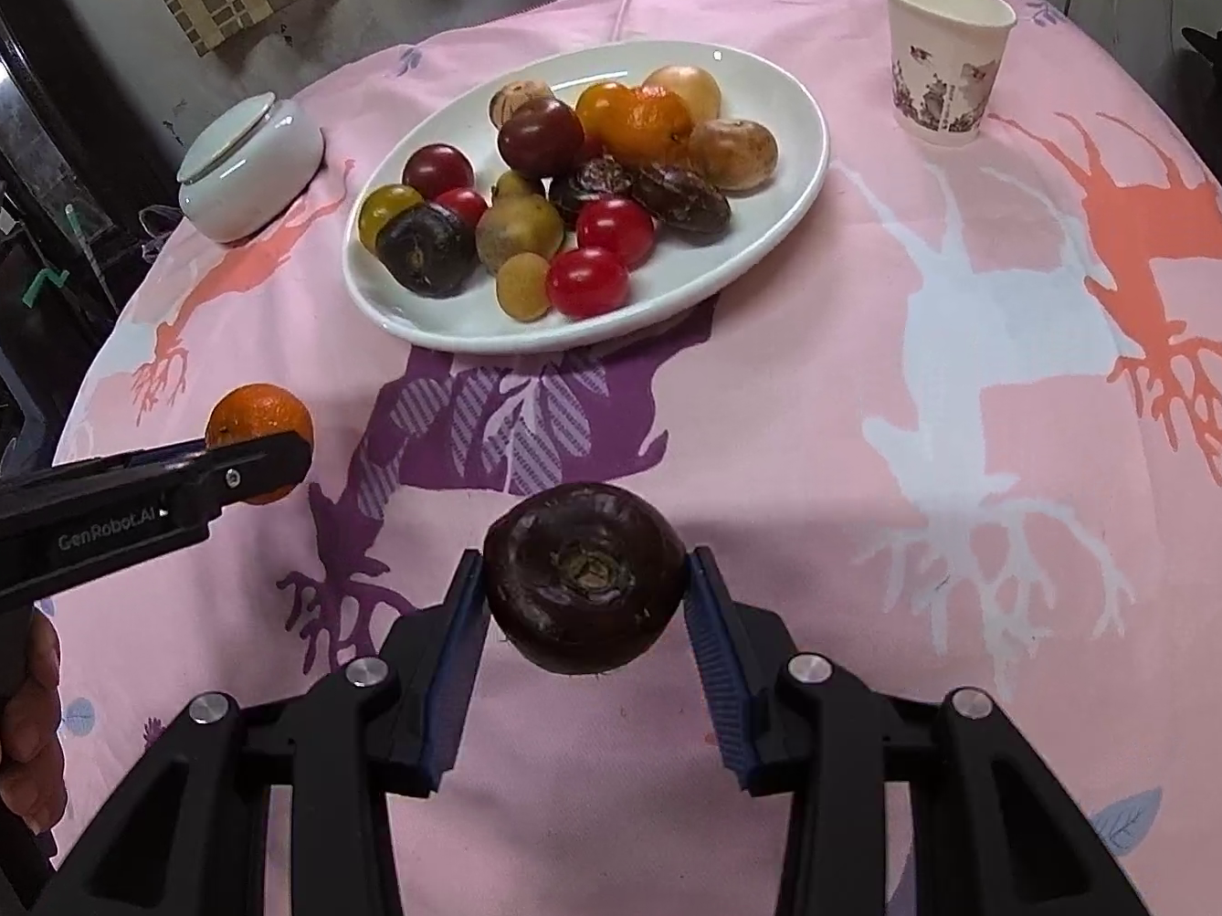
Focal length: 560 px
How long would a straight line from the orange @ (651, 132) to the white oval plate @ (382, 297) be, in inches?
About 5.9 inches.

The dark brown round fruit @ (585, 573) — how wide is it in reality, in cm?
Roughly 4.1 centimetres.

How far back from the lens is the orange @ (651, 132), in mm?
Its depth is about 237 millimetres.

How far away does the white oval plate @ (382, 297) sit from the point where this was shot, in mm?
253 millimetres.

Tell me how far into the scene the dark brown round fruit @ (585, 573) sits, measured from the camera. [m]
0.108 metres.

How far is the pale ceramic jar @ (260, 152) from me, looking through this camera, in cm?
Roughly 34.3 centimetres.

